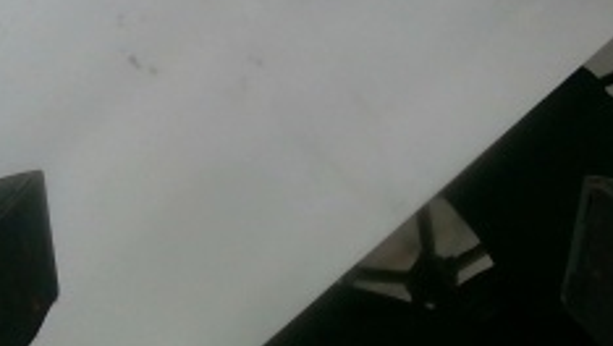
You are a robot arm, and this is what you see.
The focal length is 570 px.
Prompt: For this image, determine the depth of the spot at pixel [263, 307].
Response: Around 301 millimeters.

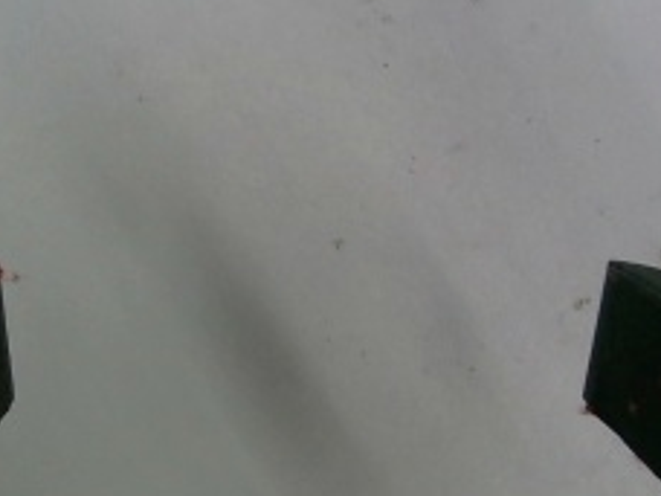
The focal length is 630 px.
Prompt: For this image, determine the depth of the spot at pixel [239, 410].
Response: Around 158 millimeters.

